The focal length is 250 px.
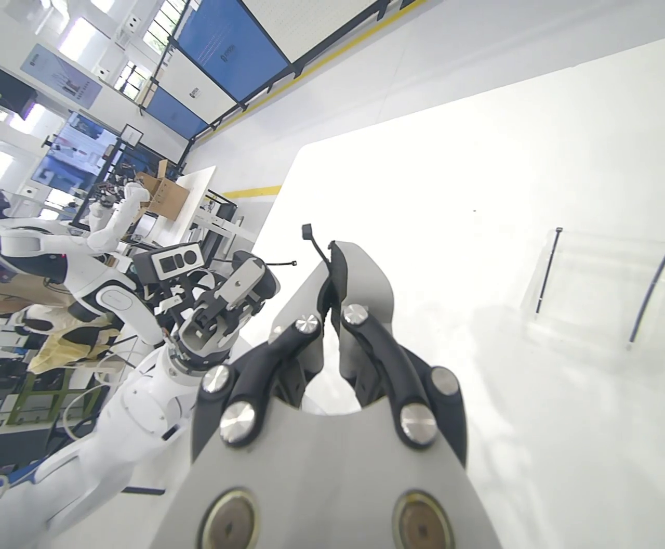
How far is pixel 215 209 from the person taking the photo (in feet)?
8.07

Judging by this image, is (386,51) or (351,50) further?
(351,50)

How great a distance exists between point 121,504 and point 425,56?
4.32 metres

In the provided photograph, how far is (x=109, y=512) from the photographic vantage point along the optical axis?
2115 mm

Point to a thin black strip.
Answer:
[282, 263]

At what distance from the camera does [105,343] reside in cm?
247.9

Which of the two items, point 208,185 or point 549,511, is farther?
point 208,185

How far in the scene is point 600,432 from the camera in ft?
0.67

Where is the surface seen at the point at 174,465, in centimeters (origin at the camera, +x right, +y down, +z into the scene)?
(-124.4, 155.6, 176.3)

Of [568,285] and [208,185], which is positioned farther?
[208,185]

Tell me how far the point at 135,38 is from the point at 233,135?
3.00m

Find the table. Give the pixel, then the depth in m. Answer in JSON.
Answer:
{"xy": [467, 156], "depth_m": 0.375}

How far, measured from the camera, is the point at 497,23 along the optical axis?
1.24 m

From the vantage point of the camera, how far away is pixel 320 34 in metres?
2.24

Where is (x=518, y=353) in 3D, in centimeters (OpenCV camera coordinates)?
(19.9, 10.0, 25.7)

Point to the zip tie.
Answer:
(315, 244)

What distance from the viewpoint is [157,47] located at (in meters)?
4.15

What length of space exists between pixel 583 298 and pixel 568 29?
4.938ft

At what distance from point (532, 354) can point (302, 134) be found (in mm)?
2322

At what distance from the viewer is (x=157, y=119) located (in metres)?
4.22
